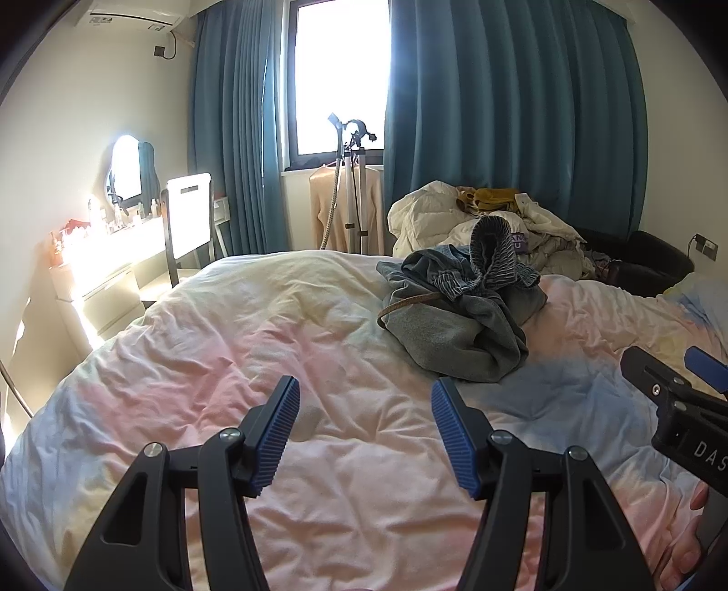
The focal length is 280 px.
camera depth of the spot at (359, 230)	143.7 cm
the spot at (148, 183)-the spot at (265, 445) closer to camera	the spot at (265, 445)
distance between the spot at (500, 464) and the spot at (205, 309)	49.5 cm
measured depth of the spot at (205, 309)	44.1 cm
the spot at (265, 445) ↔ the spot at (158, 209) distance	166.3 cm
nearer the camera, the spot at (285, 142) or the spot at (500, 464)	the spot at (500, 464)
